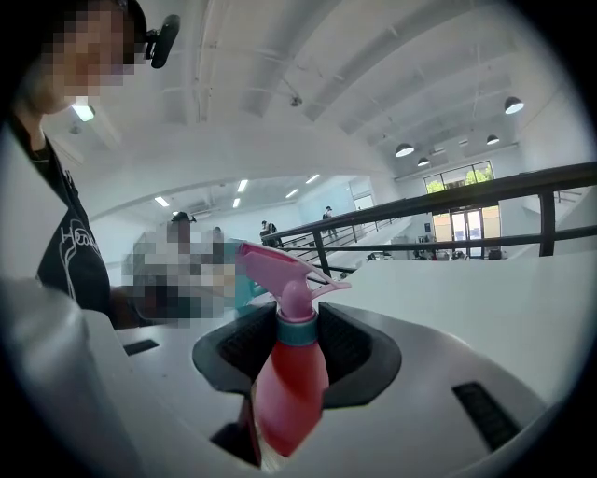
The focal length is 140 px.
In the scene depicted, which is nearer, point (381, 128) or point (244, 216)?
point (381, 128)

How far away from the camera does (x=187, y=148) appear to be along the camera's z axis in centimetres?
200.6

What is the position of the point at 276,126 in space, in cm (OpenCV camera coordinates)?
(-51.4, -262.1, 280.6)

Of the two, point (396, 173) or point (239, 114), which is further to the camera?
point (396, 173)

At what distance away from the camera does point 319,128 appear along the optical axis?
11.084ft

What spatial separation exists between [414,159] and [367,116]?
10.103 feet

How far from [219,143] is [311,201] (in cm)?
434.1

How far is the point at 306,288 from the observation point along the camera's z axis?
0.318ft

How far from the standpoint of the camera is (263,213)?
20.176ft

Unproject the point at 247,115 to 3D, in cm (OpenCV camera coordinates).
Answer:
(-112.0, -270.6, 244.3)

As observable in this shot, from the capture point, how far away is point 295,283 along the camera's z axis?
0.321 ft

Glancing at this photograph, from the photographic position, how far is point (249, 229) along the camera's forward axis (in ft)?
19.37

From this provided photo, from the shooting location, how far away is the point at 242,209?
5.74m

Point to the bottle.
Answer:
(287, 384)

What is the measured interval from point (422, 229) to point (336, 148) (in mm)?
4818

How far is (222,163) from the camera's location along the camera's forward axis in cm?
236.6

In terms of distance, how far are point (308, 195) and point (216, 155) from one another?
432.8cm

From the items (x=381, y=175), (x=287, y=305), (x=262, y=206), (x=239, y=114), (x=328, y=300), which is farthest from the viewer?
(x=262, y=206)
